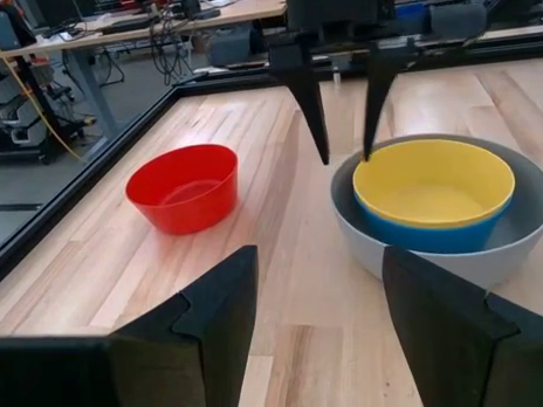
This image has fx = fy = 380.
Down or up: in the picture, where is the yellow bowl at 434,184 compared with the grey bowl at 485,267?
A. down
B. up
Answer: B
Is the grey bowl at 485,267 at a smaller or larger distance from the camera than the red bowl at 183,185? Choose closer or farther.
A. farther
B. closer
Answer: B
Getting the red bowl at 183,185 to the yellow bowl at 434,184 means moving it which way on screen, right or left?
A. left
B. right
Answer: B
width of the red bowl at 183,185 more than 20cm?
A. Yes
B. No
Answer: B
